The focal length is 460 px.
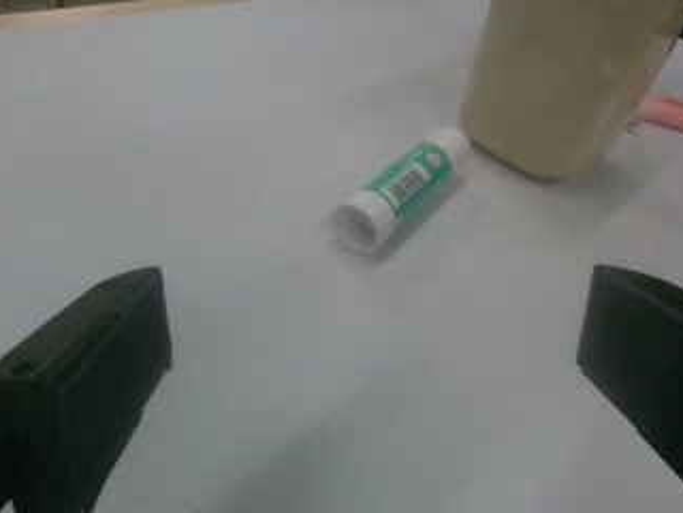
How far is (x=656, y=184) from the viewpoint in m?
0.286

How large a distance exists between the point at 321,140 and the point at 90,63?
0.581ft

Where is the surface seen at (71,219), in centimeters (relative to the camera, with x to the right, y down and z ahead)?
(-12.2, -1.7, 20.4)

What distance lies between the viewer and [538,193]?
0.264m

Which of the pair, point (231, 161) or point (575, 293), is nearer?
point (575, 293)

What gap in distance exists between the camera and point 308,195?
23.7 cm

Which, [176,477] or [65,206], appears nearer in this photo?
[176,477]

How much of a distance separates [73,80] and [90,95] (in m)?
0.024

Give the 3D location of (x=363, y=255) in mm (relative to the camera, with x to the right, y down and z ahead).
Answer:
(10, -1, 210)

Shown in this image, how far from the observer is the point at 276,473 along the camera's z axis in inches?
5.47

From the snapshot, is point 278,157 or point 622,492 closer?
point 622,492

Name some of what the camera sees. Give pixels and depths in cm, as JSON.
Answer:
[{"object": "green-and-white glue stick", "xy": [400, 189], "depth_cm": 21.0}]

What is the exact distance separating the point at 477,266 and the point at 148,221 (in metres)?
0.152

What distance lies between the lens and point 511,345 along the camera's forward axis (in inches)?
7.27

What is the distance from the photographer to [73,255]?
18.9 centimetres

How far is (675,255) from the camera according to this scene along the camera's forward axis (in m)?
0.239

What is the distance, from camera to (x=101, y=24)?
36.1 centimetres

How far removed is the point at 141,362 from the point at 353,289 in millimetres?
123
